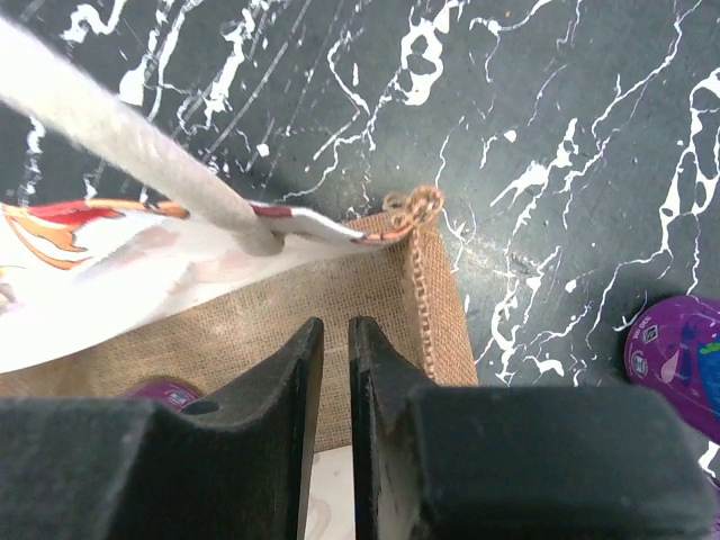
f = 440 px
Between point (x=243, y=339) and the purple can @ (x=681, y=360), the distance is 221 millimeters.
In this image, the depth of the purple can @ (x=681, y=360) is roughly 202 millimeters.
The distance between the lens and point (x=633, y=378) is 240 millimeters.
